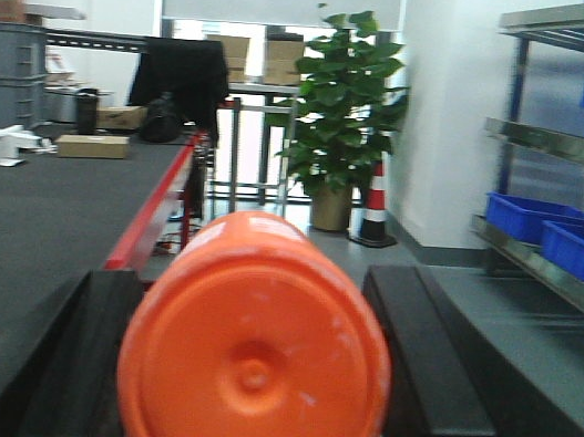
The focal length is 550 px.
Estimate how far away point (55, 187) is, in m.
1.265
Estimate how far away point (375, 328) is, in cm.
9.0
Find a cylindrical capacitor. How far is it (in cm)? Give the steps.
Position in the image: (254, 350)
Opposite edges: (129, 323), (378, 323)
Size in pixels = 378 - 129 = 249 px
Real size: about 4.1 cm
Depth = focal length * real size / size in pixels = 550 * 4.1 / 249 = 9.1 cm
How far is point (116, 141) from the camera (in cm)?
163.2
